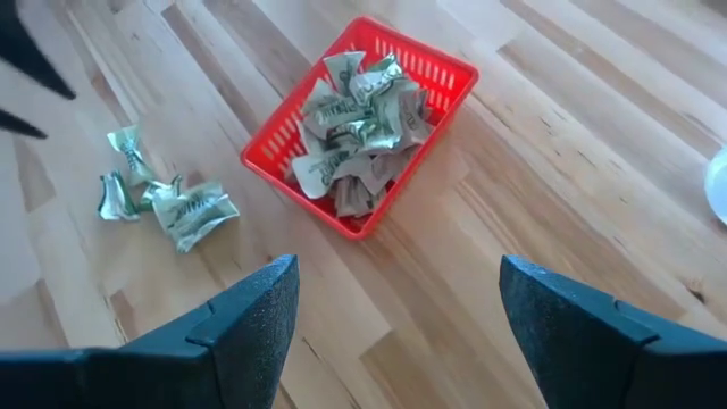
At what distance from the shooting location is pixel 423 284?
28.2 centimetres

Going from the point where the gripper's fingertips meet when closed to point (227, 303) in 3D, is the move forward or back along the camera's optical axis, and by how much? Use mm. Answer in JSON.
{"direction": "back", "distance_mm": 35}

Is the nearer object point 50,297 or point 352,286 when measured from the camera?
point 352,286

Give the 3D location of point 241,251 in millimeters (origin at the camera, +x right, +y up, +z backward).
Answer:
(-109, -39, -310)

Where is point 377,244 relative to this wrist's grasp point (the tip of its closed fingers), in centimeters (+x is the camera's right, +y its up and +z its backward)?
(-0.5, -1.3, -18.7)

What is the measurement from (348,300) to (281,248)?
0.071 meters

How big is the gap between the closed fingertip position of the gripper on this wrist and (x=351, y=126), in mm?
185

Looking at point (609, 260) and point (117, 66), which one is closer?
point (609, 260)

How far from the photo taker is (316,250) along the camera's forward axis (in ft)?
0.989

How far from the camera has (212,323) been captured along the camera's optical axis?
0.066 meters

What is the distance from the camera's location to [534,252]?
278 mm

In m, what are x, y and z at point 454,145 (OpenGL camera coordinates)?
(0.071, 0.051, -0.315)

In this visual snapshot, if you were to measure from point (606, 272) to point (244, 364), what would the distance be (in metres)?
0.277

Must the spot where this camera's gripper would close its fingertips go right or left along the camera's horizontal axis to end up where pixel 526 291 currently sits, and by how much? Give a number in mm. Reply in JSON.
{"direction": "right", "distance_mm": 28}

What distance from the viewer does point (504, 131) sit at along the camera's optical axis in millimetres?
313

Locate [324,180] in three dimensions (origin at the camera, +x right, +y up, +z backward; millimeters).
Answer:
(-36, 20, -284)

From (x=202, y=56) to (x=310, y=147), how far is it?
194mm

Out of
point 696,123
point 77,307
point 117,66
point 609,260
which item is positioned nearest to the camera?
point 609,260

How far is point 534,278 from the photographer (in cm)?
8.8

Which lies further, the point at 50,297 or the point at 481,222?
the point at 50,297

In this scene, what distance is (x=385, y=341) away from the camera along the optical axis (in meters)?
0.272

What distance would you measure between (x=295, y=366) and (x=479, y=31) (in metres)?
0.334

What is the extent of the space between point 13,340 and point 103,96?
0.242m

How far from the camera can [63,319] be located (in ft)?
1.022

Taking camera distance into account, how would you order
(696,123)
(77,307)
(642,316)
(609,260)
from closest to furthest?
1. (642,316)
2. (609,260)
3. (696,123)
4. (77,307)

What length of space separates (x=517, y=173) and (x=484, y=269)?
0.276 feet

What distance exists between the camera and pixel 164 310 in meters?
0.303
